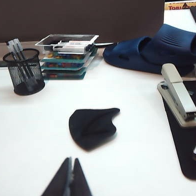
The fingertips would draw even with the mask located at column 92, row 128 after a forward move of 26.2 centimetres.
